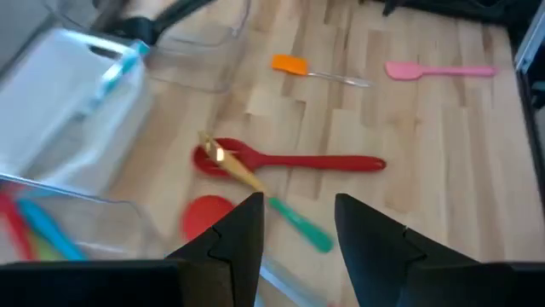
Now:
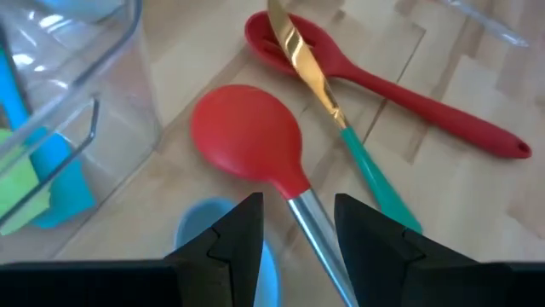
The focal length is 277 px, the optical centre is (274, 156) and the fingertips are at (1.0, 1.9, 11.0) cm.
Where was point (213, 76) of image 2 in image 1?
[182, 196]
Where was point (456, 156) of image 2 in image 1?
[344, 183]
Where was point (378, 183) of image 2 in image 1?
[299, 224]
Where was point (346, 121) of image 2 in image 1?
[269, 194]
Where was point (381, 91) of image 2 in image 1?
[285, 164]
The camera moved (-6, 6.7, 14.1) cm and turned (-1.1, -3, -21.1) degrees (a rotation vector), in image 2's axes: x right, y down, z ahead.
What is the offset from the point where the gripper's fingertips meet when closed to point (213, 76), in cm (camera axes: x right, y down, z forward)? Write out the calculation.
Match in image 1: (182, 196)
Lens distortion: small
Without the rotation = (182, 196) rotated by (1.1, 3, 21.1) degrees = (191, 158)
Shift in y = 158 - 76 = 82 px
Pixels from centre = 158 - 156 = 2 px
Depth = (focal length × move down - pixels from centre × move ahead) / shift = (277 × 6.7 - 2 × 14.1) / 82 = (1855.9 - 28.2) / 82 = 1827.7 / 82 = 22.3 cm
Right of the camera = (x - centre x) × depth / focal length = (213 - 274) × 22.3 / 277 = -4.9 cm
Down from the camera = (y - centre y) × depth / focal length = (76 - 156) × 22.3 / 277 = -6.4 cm
From the fingertips = (right, down, depth) - fingertips = (-4.9, -6.4, 22.3) - (1.0, 1.9, 11.0) = (-5.9, -8.3, 11.3) cm
Between the fingers? no
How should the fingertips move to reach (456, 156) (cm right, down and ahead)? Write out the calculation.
Match in image 1: (344, 183)
Lens distortion: small
Without the rotation = (344, 183) rotated by (1.1, 3, 21.1) degrees = (345, 204)
Shift in x = 345 - 456 = -111 px
Pixels from centre = 345 - 274 = 71 px
Depth = (focal length × move right - pixels from centre × move ahead) / shift = (277 × (-6) - 71 × 14.1) / (-111) = (-1662 - 1001.1) / (-111) = -2663.1 / (-111) = 24.0 cm
Right of the camera ≈ 16.0 cm
Down from the camera ≈ 0.0 cm
From the fingertips = (right, down, depth) - fingertips = (16.0, 0.0, 24.0) - (1.0, 1.9, 11.0) = (15.0, -1.9, 13.0) cm
Between the fingers? no
